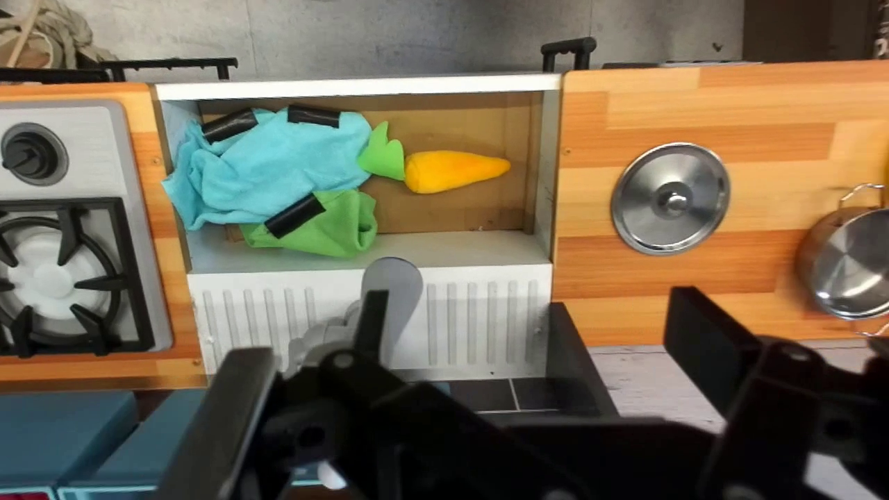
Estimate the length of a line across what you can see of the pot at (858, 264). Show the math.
Physical size ≈ 10.7 cm
Edges: (842, 197), (842, 318)
Size in the image = 318 - 197 = 121 px
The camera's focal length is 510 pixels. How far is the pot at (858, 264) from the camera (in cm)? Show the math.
Depth = focal length × physical size / size in the image = 510 × 10.7 / 121 = 45.1 cm
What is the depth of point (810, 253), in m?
0.448
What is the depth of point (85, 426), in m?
0.417
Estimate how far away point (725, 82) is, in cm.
40.7
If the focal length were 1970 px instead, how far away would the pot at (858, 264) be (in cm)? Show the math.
Depth = focal length × physical size / size in the image = 1970 × 10.7 / 121 = 174.2 cm
